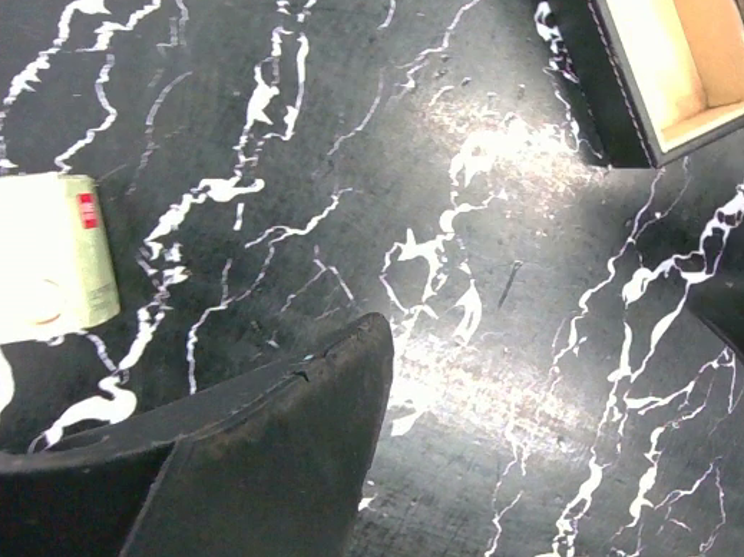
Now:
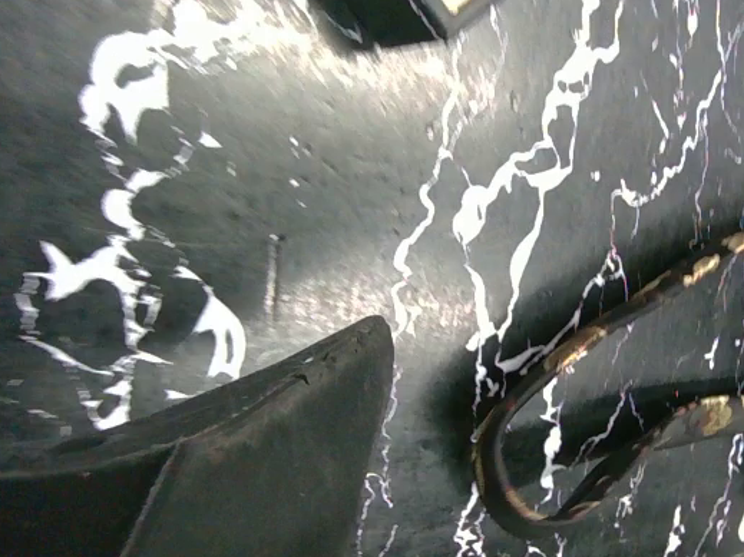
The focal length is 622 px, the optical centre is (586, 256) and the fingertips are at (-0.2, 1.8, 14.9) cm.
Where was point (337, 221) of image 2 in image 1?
[554, 263]
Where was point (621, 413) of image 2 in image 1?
[706, 479]
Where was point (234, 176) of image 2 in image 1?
[508, 219]
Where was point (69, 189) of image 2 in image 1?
[430, 203]
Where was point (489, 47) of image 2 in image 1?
[678, 180]
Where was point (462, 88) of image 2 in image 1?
[654, 201]
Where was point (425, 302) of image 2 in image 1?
[590, 335]
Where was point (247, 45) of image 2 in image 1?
[539, 148]
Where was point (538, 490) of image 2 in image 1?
[626, 515]
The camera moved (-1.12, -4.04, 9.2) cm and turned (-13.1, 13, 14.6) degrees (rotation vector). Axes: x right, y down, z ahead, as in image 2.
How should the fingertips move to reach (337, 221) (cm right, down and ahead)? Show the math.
In image 1: (554, 263)
Lens distortion: small
With the camera's turn undone = (554, 263) rotated by (13.1, -13, -14.6) degrees = (391, 144)
Parallax in y = 144 - 221 = -77 px
Pixels from centre = 144 - 256 = -112 px
Depth = (focal length * move down - pixels from centre * move ahead) / parallax = (622 * (-4.04) - (-112) * 9.2) / (-77) = (-2512.88 - (-1030.4)) / (-77) = -1482.48 / (-77) = 19.3 cm
Right of the camera = (x - centre x) * depth / focal length = (337 - 586) * 19.3 / 622 = -7.7 cm
Down from the camera = (y - centre y) * depth / focal length = (221 - 256) * 19.3 / 622 = -1.1 cm
From the fingertips = (right, down, depth) - fingertips = (-7.7, -1.1, 19.3) - (-0.2, 1.8, 14.9) = (-7.5, -2.9, 4.4) cm
Between the fingers? no
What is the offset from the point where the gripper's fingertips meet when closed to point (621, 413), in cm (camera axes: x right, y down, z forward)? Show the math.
In image 1: (706, 479)
Lens distortion: small
With the camera's turn undone = (706, 479) rotated by (13.1, -13, -14.6) degrees = (593, 309)
Parallax in y = 309 - 413 = -104 px
Pixels from centre = 309 - 256 = 53 px
Depth = (focal length * move down - pixels from centre * move ahead) / parallax = (622 * (-4.04) - 53 * 9.2) / (-104) = (-2512.88 - 487.6) / (-104) = -3000.48 / (-104) = 28.9 cm
Right of the camera = (x - centre x) * depth / focal length = (621 - 586) * 28.9 / 622 = 1.6 cm
Down from the camera = (y - centre y) * depth / focal length = (413 - 256) * 28.9 / 622 = 7.3 cm
From the fingertips = (right, down, depth) - fingertips = (1.6, 7.3, 28.9) - (-0.2, 1.8, 14.9) = (1.8, 5.5, 14.0) cm
Between the fingers? no
